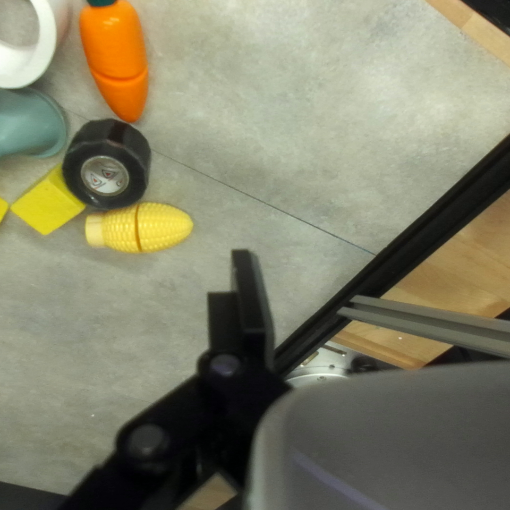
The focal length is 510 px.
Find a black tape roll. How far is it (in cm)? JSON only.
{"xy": [108, 153], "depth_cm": 32.1}
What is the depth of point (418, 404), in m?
0.076
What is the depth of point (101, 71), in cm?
28.6
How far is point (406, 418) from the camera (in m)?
0.074
